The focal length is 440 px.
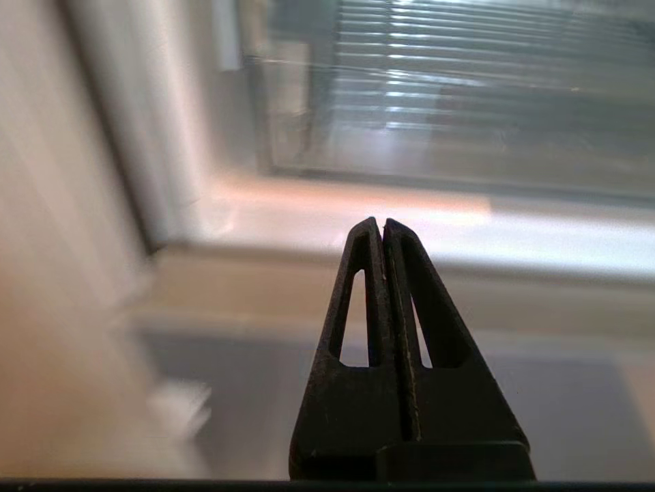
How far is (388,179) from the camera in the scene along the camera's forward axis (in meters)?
0.327

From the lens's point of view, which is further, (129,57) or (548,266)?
(548,266)

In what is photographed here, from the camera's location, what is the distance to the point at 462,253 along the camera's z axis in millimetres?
347

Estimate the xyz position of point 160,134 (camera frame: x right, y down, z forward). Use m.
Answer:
(-0.108, -0.072, 0.289)

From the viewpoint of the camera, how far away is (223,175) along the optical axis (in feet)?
1.048

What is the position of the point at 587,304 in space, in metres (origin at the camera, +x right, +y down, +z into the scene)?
(0.201, 0.045, 0.328)

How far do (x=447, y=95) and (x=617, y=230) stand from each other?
0.177 meters

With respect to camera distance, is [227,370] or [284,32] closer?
[284,32]

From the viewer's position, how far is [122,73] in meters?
0.259

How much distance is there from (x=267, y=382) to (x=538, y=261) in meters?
0.244

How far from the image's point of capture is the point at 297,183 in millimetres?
325

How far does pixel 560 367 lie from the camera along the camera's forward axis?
330 mm

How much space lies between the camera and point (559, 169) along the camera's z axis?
1.034 ft

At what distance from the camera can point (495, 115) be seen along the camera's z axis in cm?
29.0

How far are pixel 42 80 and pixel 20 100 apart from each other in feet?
0.078

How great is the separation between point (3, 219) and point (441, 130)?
1.169 feet

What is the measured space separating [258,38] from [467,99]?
0.452ft

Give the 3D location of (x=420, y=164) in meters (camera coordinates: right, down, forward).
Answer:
(0.068, -0.059, 0.317)

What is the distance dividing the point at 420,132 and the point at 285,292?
5.81 inches

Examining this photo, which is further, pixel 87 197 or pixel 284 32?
pixel 87 197

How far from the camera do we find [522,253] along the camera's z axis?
1.127ft
